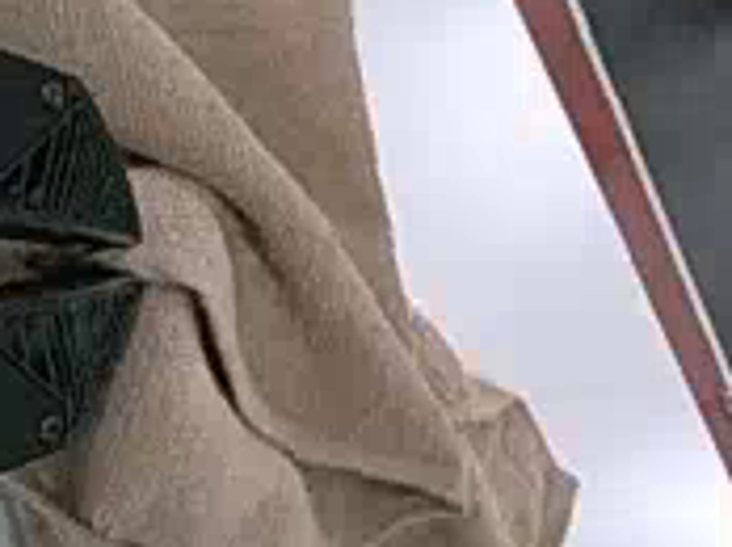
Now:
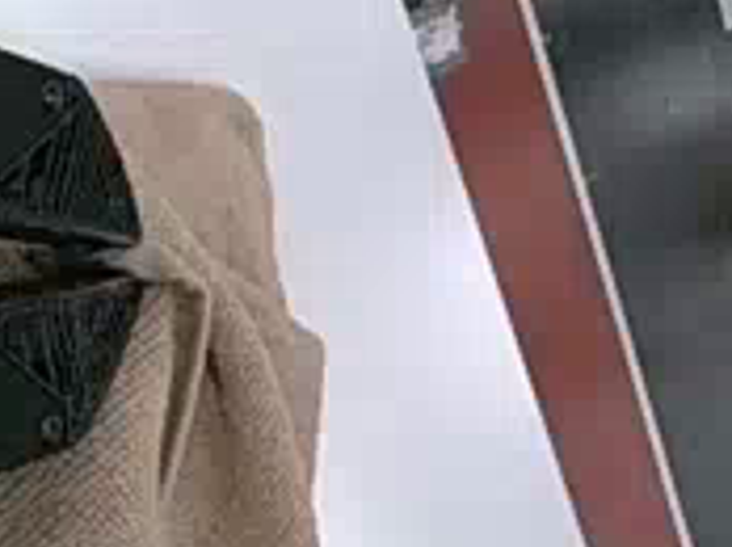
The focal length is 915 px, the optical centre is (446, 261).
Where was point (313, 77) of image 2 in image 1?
out of view
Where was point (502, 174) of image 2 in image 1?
out of view
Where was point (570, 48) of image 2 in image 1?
out of view
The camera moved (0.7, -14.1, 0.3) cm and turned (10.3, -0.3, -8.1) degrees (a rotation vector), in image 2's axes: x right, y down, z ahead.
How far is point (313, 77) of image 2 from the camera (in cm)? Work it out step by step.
In image 1: out of view, so can't triangulate
Depth: about 49.3 cm
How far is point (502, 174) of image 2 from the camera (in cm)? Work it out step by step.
In image 1: out of view, so can't triangulate
Depth: about 263.8 cm
